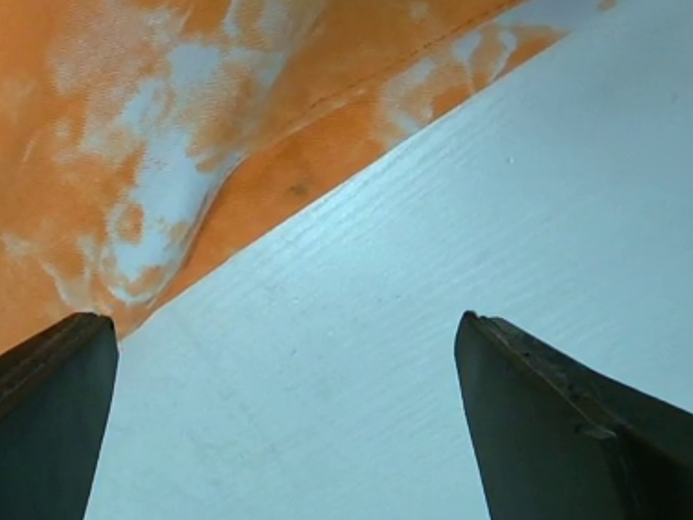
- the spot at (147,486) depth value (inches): 12.9
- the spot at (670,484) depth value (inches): 2.9
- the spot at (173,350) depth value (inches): 10.8
